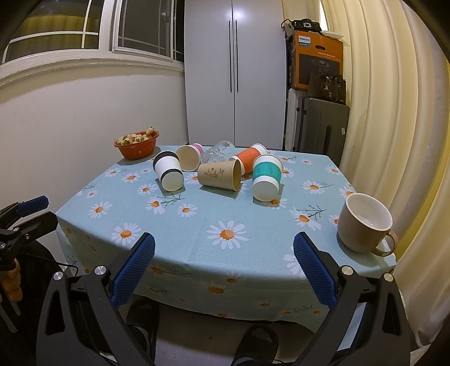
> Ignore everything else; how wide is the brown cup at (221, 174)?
roughly 5.6 centimetres
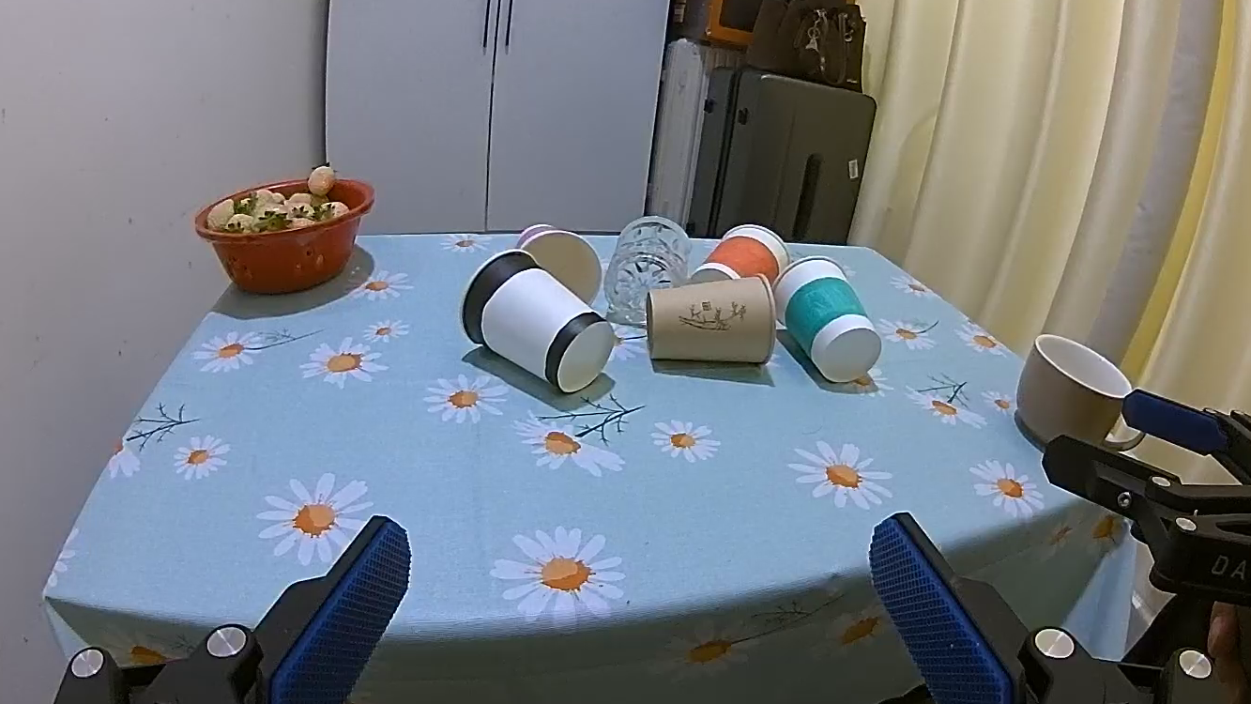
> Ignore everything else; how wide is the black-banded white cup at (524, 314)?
roughly 6.1 centimetres
